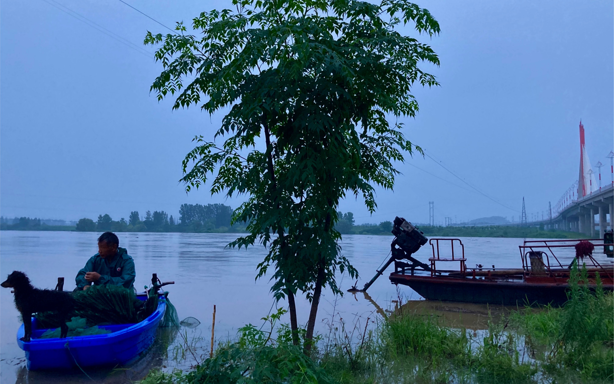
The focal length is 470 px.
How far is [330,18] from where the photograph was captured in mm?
5293

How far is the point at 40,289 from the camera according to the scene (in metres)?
6.61

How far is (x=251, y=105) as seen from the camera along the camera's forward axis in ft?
16.1

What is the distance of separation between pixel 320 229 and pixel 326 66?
1.82m

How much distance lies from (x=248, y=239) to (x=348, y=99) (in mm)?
2090

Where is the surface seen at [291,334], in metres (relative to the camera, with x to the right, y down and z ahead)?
(-0.19, 1.72, 5.69)

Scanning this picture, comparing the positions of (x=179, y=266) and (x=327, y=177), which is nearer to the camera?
(x=327, y=177)

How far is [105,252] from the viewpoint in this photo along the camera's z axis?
7789 mm

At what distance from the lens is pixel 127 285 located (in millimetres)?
7941

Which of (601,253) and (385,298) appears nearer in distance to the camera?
(385,298)

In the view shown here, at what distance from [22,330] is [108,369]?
1.38 metres

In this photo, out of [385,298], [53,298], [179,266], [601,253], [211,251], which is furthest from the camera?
[211,251]

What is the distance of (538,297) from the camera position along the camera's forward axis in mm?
13141

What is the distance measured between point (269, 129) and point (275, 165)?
555mm

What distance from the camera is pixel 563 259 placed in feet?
124

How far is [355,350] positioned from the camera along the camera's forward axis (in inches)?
257

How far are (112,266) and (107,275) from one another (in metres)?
0.20

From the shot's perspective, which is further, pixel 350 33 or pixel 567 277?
pixel 567 277

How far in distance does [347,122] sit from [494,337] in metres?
4.21

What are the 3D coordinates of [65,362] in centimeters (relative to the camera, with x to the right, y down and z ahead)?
(-350, 247, 682)

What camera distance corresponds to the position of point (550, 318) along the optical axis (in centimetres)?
824

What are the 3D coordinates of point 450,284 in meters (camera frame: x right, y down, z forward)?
(4.43, 2.87, 14.59)

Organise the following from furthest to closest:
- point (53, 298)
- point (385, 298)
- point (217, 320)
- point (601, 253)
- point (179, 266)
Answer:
1. point (601, 253)
2. point (179, 266)
3. point (385, 298)
4. point (217, 320)
5. point (53, 298)
